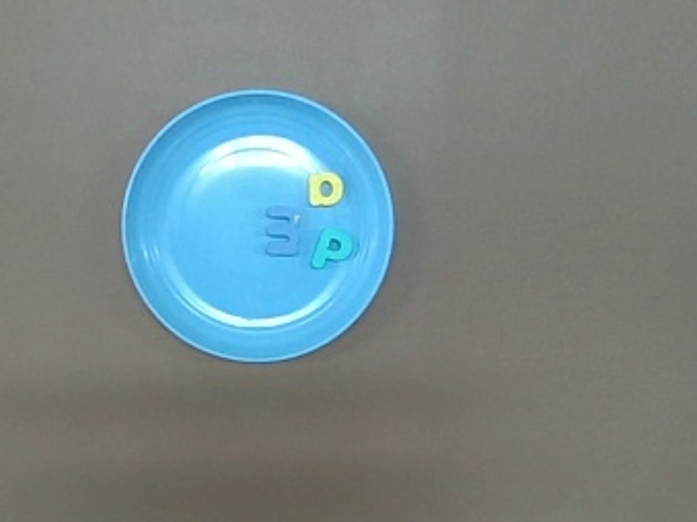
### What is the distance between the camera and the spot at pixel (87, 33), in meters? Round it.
It's 0.57 meters away.

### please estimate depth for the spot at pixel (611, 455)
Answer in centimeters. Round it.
Somewhere near 65 centimeters.

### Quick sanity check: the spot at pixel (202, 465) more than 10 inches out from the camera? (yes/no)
yes

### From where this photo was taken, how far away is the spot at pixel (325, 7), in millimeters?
591 millimeters or so.

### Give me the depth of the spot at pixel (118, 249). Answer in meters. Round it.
It's about 0.59 meters away.

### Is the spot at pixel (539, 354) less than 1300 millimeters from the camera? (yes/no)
yes

